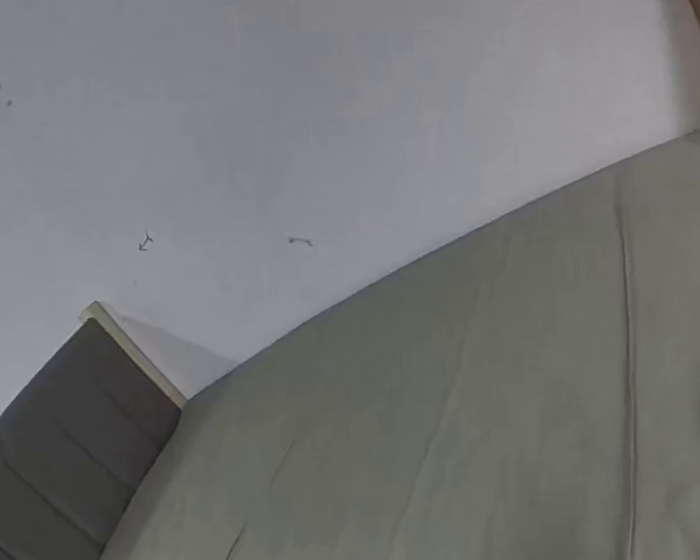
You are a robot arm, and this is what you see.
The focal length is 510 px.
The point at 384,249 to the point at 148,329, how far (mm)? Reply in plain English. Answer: The distance from the point at 384,249 to the point at 148,329 is 688 millimeters.
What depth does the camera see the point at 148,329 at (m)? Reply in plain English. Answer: Along the camera's viewing axis, the point at 148,329 is 1.325 meters out.
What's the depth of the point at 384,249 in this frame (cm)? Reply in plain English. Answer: Seen from the camera, the point at 384,249 lies at a depth of 109.2 centimeters.
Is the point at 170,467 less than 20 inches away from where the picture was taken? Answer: No
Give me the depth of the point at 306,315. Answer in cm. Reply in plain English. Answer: The point at 306,315 appears at a camera distance of 120.5 centimeters.
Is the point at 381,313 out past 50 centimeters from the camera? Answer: Yes
